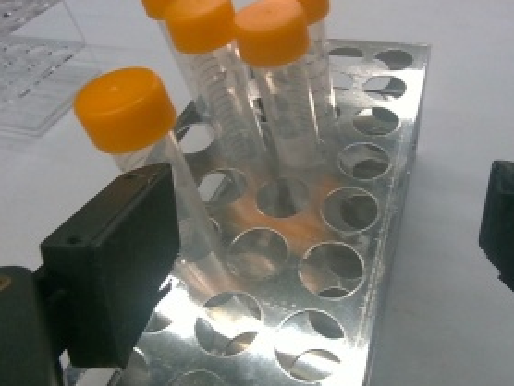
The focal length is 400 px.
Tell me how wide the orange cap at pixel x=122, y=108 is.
0.019 m

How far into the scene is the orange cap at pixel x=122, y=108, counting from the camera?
0.085 m

